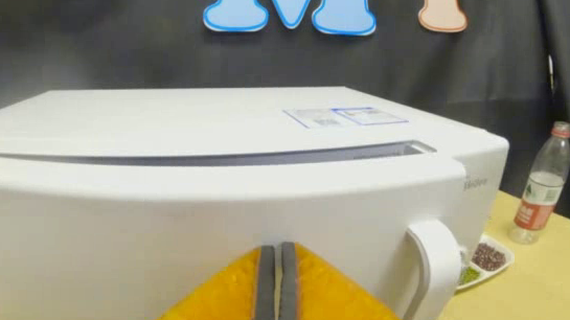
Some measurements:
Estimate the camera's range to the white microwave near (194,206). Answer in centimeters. Around 13.8cm.
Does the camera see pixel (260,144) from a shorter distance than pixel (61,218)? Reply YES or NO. NO.
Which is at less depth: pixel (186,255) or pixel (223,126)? Pixel (186,255).
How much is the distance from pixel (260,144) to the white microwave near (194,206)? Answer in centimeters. Around 7.4cm.
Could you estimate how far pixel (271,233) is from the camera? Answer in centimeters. Around 15.0cm.
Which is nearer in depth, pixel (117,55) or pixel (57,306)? Pixel (57,306).
